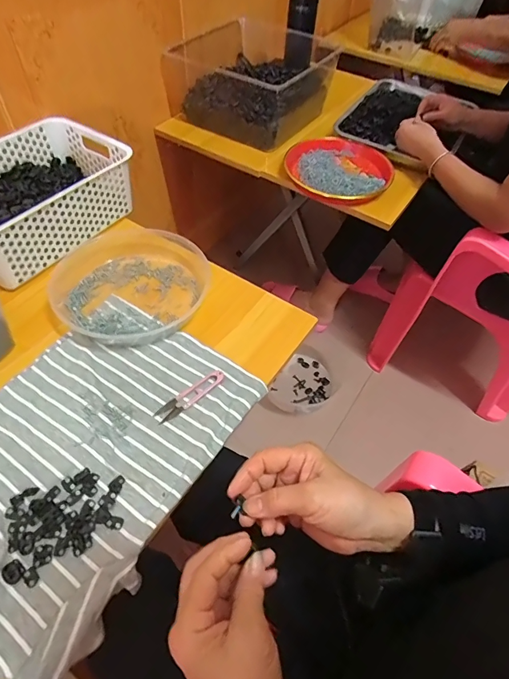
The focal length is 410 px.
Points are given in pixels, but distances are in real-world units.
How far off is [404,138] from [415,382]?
635 millimetres

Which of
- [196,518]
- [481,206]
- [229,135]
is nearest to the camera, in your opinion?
[196,518]

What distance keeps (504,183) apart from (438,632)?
2.179 feet

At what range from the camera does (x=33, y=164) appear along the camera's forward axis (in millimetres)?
746

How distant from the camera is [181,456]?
48.2 centimetres

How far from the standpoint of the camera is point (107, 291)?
0.636 metres

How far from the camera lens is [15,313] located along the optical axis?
604 millimetres

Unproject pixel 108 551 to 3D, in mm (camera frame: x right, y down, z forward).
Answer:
(-149, 217, 418)

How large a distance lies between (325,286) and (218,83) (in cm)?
56.3

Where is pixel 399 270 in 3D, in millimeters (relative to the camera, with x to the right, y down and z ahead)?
(456, -218, 1284)

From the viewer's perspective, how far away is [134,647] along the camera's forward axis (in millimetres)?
459

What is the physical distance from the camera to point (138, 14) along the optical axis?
80.9cm

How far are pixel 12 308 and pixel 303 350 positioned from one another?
77.1 cm

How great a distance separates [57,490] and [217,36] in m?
1.052

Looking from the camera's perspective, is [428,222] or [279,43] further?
[279,43]

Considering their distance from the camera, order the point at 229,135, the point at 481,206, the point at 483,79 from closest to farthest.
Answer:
1. the point at 481,206
2. the point at 229,135
3. the point at 483,79

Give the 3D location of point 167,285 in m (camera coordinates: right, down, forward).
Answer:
(-0.139, -0.087, 0.651)

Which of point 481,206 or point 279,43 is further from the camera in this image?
point 279,43

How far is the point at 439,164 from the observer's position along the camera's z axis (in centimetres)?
76.7

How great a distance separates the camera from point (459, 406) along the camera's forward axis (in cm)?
112.6

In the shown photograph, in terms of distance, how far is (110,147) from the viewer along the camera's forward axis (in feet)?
2.335

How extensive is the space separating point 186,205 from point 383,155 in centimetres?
58.4

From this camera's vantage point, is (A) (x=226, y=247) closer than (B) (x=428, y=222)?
No
